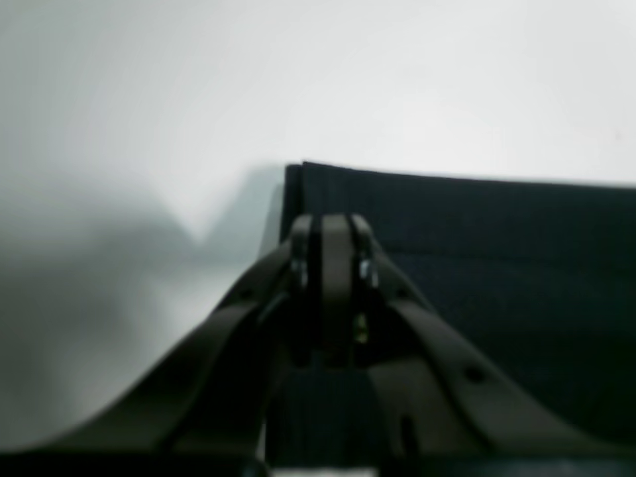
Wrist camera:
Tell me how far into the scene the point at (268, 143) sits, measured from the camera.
The camera sees the point at (268, 143) at a depth of 227 millimeters.

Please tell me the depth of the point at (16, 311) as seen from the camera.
Relative to the camera, the point at (16, 311) sits at a depth of 215 millimeters.

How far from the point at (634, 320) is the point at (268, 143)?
Between the point at (268, 143) and the point at (634, 320), the distance is 227 millimeters.

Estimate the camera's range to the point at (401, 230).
In camera coordinates, the point at (401, 230) has a depth of 198 millimeters.

